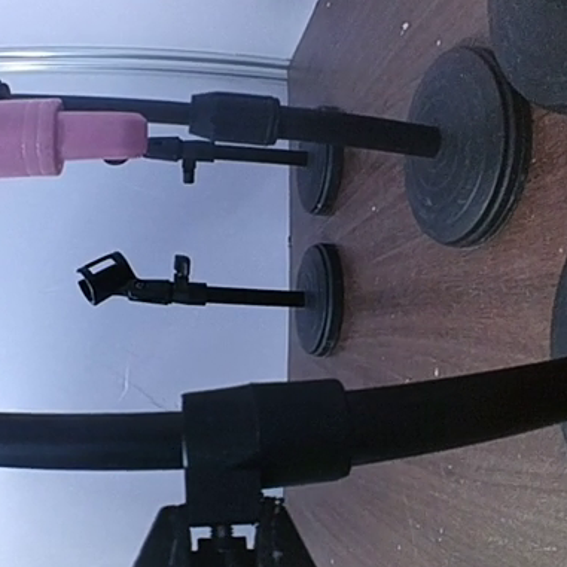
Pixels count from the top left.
Which side of the gripper, from the camera's view, would an incorrect description put the pink microphone on, right or left?
[A] right [B] left
[A] right

From the camera's view, which side of the pink microphone, left or right, is nearer to the gripper?
[A] left [B] right
[B] right

